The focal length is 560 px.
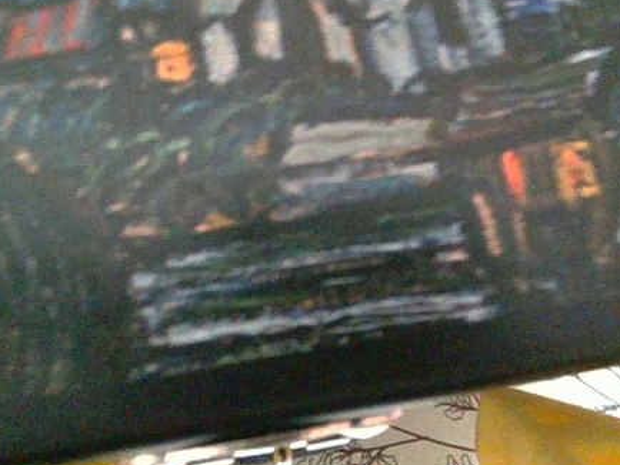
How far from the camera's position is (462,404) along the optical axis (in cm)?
12.0

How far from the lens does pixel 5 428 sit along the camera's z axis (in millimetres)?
37

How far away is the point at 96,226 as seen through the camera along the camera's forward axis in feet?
0.13

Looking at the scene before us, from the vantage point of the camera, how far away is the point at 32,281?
3.8cm

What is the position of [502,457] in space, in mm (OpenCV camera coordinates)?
(27, 32, 79)

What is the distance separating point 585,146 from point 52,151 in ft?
0.13

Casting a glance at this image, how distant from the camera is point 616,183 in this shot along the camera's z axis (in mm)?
42

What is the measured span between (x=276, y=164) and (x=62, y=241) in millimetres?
16

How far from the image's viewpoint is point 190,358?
0.123 ft

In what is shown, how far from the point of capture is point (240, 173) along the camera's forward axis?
4.2cm

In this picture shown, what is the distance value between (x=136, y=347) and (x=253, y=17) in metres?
0.03

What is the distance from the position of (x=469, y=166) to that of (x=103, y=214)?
0.088ft

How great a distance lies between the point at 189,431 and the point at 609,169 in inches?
1.43

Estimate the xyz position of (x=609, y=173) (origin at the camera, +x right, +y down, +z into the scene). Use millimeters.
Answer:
(23, -5, 42)

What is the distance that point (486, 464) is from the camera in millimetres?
86

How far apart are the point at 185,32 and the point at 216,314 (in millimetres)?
21

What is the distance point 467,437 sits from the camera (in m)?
0.12

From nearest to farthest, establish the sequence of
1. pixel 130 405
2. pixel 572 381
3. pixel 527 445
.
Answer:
pixel 130 405 < pixel 527 445 < pixel 572 381

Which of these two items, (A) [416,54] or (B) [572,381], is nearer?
(A) [416,54]

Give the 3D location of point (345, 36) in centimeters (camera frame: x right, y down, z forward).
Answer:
(0.3, -1.6, 4.4)

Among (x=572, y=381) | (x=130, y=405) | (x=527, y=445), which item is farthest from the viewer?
(x=572, y=381)

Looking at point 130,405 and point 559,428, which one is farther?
point 559,428

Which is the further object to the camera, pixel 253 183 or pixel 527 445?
pixel 527 445
